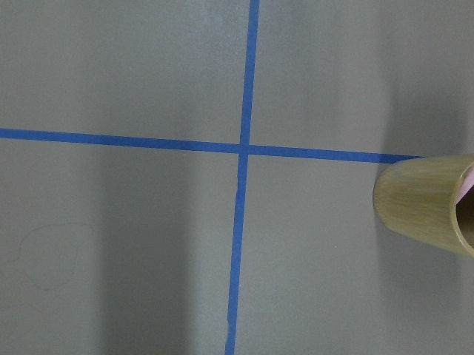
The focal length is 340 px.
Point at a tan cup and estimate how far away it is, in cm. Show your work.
Position in the image: (415, 192)
Opposite edges: (423, 158), (423, 241)
Apparent size = 241 - 158 = 83 px
Actual size ≈ 7.4 cm
Distance from the camera = focal length · actual size / apparent size = 340 · 7.4 / 83 = 30.3 cm
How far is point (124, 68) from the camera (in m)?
0.361
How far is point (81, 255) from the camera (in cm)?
36.4
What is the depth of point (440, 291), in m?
0.367
